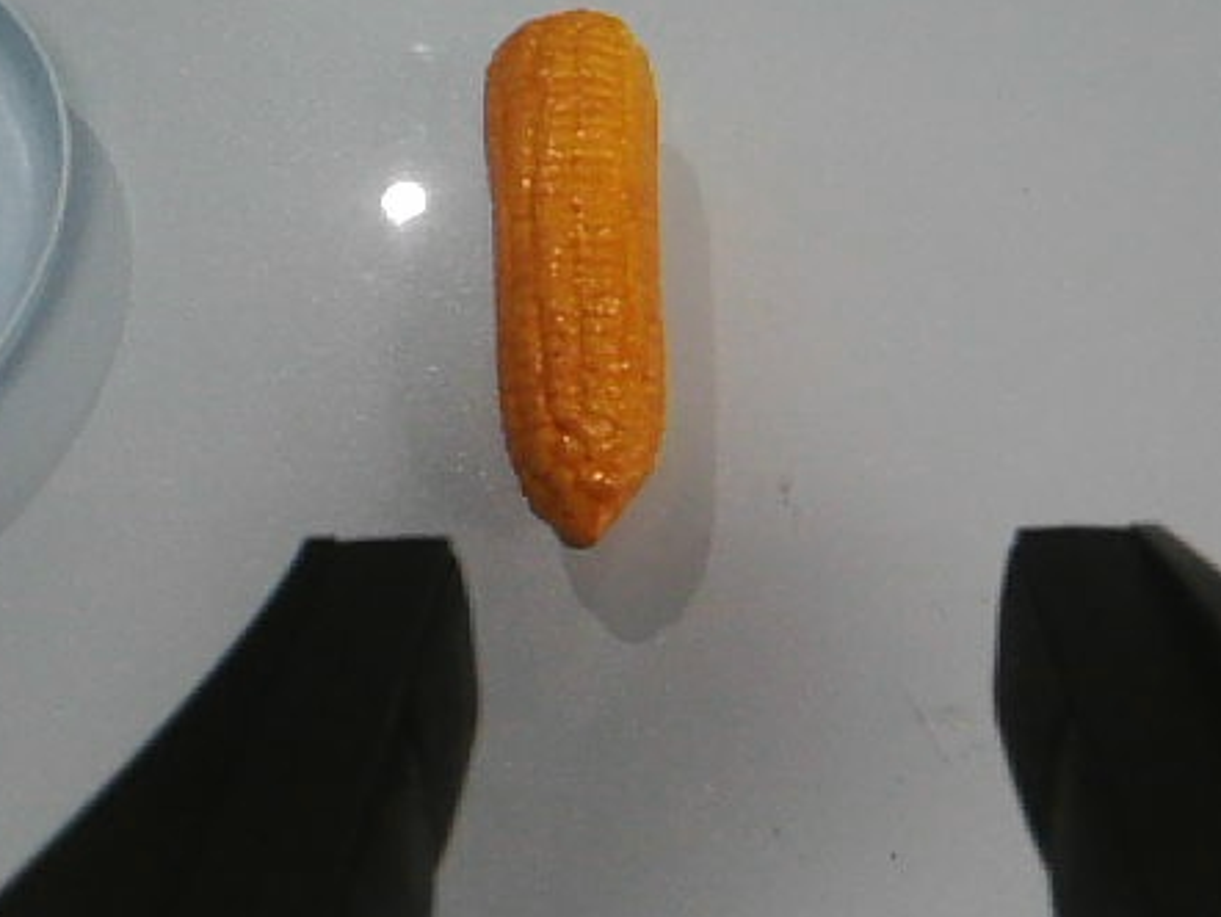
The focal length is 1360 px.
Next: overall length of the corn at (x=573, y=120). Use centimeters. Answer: 13.3
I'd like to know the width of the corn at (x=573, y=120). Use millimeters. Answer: 38
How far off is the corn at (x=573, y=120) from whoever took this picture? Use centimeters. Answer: 32.5
